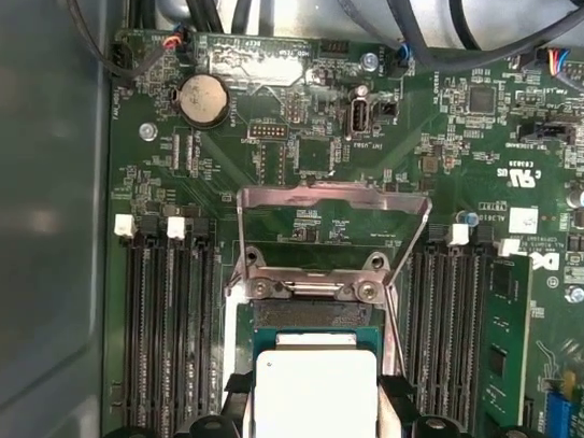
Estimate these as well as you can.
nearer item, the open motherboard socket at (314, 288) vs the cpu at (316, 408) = The cpu.
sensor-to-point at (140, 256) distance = 7.2 inches.
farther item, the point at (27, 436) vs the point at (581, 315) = The point at (581, 315).
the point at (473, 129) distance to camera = 7.6 inches.
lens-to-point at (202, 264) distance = 7.3 inches.
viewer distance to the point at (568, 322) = 7.7 inches.
